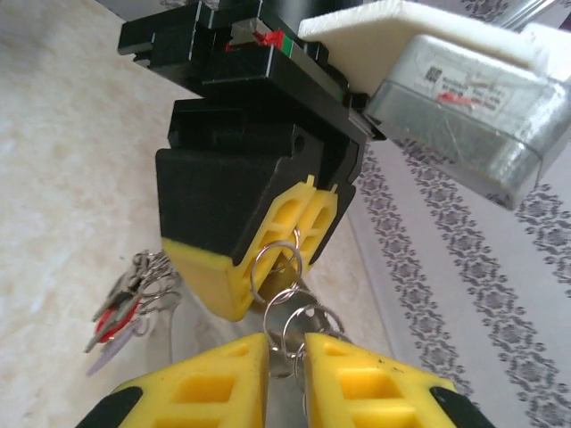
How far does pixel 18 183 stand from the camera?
32.0cm

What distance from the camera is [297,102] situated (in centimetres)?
10.0

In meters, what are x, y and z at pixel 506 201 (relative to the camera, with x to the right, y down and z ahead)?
(0.052, -0.004, 0.082)

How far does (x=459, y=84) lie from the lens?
0.252ft

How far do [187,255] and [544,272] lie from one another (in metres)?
0.66

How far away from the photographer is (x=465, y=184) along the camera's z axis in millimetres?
91

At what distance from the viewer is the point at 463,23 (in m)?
0.08

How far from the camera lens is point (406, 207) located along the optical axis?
798 millimetres

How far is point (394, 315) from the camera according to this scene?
2.400ft

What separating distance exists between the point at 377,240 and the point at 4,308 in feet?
2.30

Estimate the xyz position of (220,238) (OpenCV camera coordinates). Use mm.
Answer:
(-21, 7, 112)

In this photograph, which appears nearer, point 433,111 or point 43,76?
point 433,111

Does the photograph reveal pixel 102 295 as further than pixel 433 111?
Yes

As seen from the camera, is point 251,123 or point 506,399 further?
point 506,399

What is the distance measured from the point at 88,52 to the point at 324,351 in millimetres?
548

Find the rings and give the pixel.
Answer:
(299, 329)

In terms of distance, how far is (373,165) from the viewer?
900 millimetres

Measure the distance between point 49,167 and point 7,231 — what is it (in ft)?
0.28
